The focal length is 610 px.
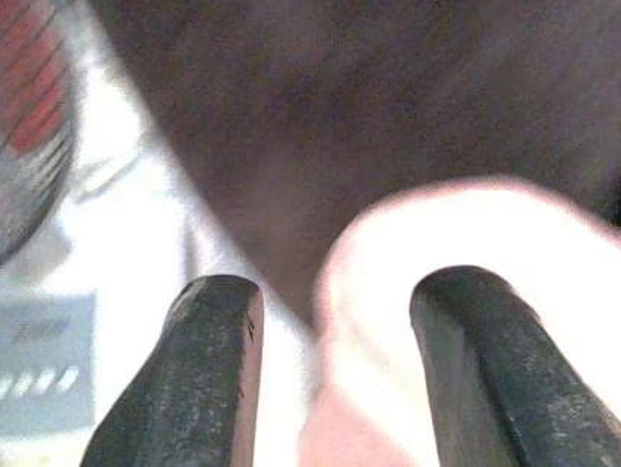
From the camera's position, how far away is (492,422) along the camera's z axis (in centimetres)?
6.4

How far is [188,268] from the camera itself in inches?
21.42

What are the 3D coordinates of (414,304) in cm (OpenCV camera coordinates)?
(1.7, 1.2, 10.1)

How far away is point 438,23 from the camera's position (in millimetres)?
187

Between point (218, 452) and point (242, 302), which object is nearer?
point (218, 452)

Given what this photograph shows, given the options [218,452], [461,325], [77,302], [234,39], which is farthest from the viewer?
[77,302]

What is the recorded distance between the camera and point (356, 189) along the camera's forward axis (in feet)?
0.842

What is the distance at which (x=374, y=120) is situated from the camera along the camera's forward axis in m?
0.223

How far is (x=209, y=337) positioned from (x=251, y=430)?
1.2 cm

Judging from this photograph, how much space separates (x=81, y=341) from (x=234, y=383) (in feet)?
1.565

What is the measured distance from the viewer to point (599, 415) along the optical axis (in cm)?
6.1

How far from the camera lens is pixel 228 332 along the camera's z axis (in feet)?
0.237

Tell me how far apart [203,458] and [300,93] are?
7.00 inches

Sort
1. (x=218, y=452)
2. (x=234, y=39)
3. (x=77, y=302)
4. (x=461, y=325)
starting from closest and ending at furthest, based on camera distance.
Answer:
(x=218, y=452)
(x=461, y=325)
(x=234, y=39)
(x=77, y=302)

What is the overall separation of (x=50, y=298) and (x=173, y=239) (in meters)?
0.119

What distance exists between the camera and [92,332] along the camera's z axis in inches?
19.80

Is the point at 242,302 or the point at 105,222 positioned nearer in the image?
the point at 242,302

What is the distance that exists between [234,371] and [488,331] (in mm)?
32

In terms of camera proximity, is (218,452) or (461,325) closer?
(218,452)

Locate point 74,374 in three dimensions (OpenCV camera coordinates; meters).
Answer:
(-0.193, 0.115, 0.484)

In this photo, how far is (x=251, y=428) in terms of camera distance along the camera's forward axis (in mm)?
69

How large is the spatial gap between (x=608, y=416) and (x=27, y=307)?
537 millimetres

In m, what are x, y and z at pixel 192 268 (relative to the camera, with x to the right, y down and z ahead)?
(-0.107, 0.031, 0.544)
